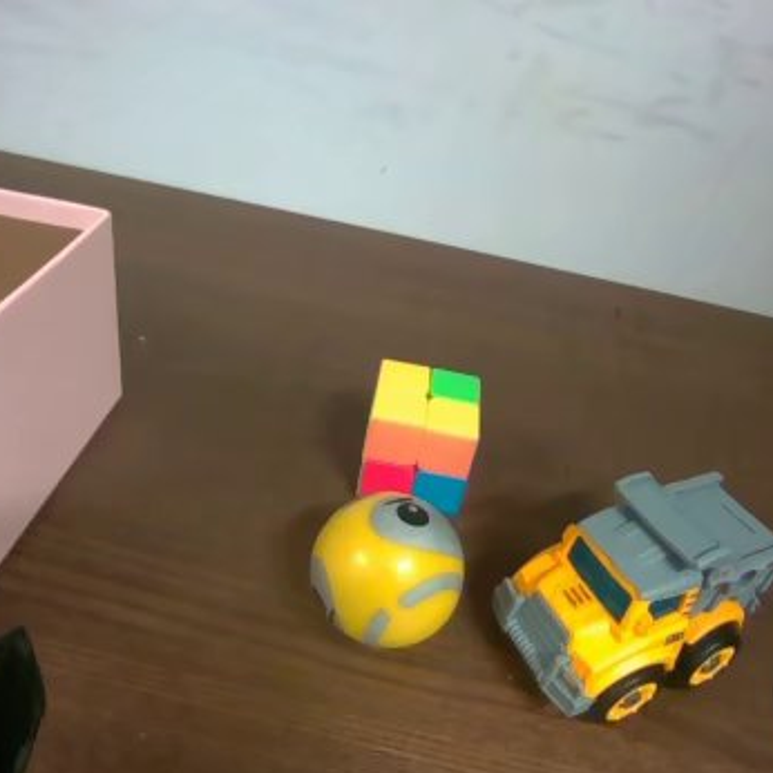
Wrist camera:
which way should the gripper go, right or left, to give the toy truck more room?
left
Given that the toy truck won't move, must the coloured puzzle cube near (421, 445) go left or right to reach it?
right
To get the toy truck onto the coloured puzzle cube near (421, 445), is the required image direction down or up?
up
